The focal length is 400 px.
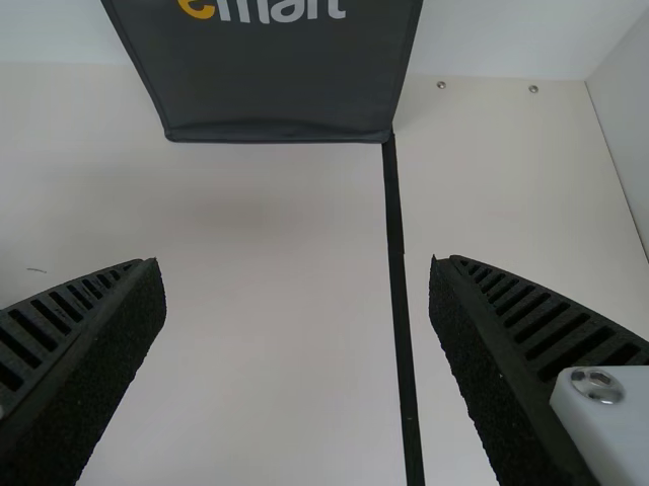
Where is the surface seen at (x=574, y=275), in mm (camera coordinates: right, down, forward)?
(296, 39, 469)

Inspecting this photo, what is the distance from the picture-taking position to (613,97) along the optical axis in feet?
1.794

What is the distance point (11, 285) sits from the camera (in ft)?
1.429

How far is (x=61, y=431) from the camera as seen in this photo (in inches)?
2.70

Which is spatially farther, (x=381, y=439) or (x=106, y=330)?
(x=381, y=439)

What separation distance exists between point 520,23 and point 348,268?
0.397 m

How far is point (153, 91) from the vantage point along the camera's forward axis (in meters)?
0.454

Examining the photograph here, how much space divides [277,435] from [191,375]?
106 millimetres

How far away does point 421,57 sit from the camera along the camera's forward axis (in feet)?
1.859

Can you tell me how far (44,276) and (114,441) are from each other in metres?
0.201

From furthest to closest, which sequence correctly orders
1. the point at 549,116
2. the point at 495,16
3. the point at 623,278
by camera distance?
1. the point at 549,116
2. the point at 495,16
3. the point at 623,278

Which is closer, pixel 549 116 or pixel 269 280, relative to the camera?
pixel 269 280

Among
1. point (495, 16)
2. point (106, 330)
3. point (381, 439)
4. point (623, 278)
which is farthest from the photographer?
point (495, 16)

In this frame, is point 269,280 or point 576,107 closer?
point 269,280

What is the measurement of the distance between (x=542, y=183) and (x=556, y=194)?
0.023 metres

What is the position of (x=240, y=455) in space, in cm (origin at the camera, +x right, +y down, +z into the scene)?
(-8.0, 20.2, 37.6)

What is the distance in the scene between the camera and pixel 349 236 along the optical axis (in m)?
0.477

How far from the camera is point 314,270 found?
457 mm

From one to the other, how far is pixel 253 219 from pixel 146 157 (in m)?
0.168

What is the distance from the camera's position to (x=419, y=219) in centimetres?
49.1

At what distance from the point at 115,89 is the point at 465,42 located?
49.3 centimetres

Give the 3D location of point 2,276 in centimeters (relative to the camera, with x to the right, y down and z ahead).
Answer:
(-36.0, 3.8, 43.9)

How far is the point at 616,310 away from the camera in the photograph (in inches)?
17.90
